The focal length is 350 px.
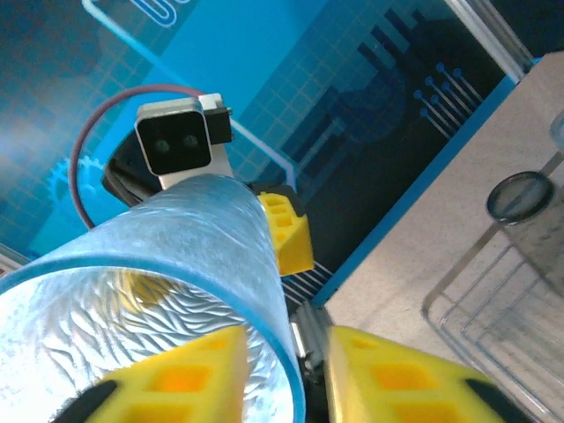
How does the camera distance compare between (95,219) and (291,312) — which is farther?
(291,312)

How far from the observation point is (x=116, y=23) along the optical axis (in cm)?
64.5

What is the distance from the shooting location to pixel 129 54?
2.176ft

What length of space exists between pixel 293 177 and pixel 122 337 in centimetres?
67.5

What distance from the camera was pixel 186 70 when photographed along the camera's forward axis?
2.253 feet

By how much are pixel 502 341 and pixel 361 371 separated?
459mm

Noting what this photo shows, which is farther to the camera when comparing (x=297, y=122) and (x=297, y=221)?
(x=297, y=122)

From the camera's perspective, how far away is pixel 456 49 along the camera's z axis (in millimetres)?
753

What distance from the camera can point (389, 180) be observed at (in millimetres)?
818

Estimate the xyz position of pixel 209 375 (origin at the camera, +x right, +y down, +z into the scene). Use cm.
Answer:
(-1.4, 3.1, 6.6)

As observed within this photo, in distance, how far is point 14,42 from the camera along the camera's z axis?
631 millimetres

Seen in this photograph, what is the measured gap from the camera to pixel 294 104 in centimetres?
73.6

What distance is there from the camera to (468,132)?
76.9 centimetres

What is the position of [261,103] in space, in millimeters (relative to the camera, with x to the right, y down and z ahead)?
(-46, -235, 725)

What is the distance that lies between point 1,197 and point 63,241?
144 mm

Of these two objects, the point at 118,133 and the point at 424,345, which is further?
the point at 118,133

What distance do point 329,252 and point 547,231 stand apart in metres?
0.551

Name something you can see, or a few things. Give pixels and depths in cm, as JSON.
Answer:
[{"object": "smoky grey cup", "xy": [520, 198], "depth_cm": 32.9}]
